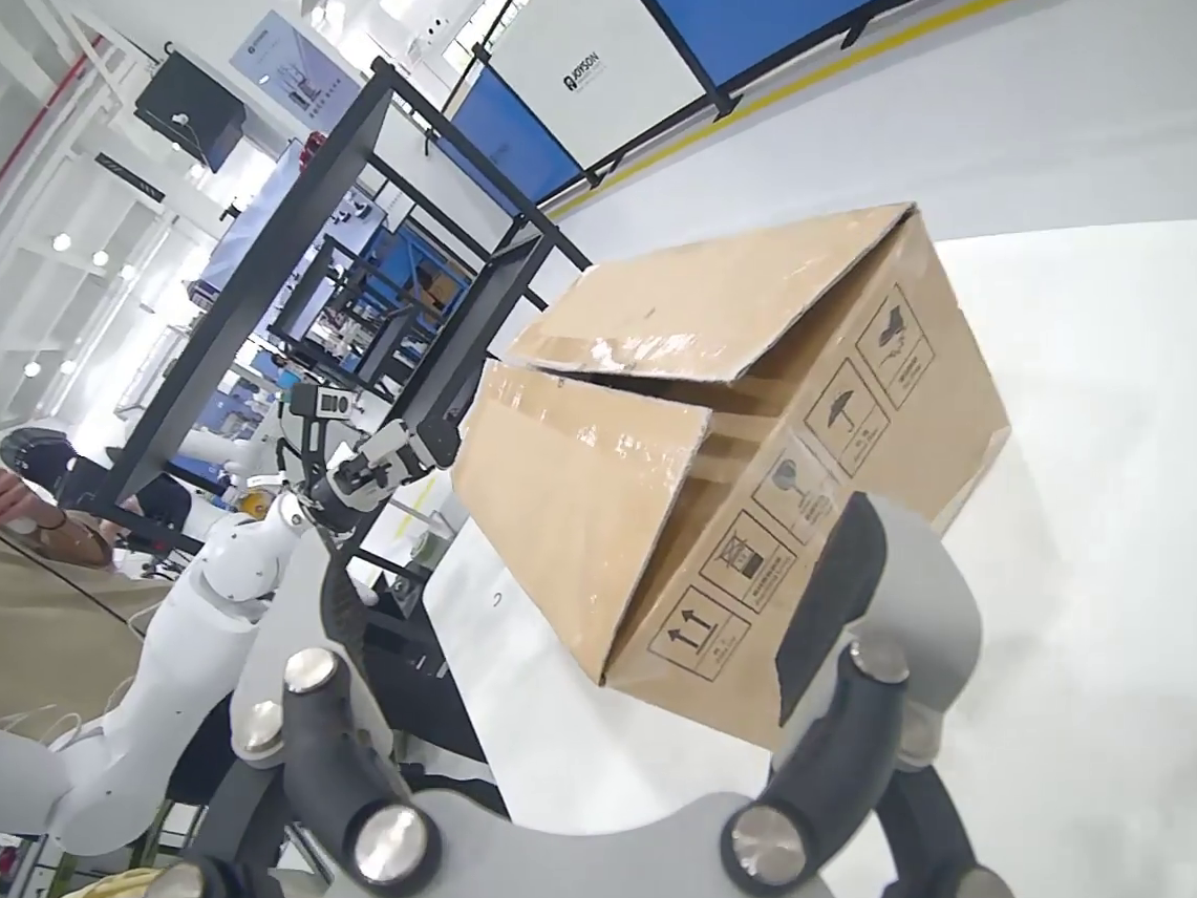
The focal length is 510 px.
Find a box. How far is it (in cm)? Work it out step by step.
Position in the image: (726, 428)
Edge pixels: (564, 645), (908, 204)
Apparent size = √((908 − 564)² + (645 − 204)²) = 559 px
Physical size ≈ 24.3 cm
Distance = focal length × physical size / apparent size = 510 × 24.3 / 559 = 22.2 cm
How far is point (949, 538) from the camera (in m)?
0.285
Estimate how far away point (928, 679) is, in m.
0.076
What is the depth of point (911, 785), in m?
0.078
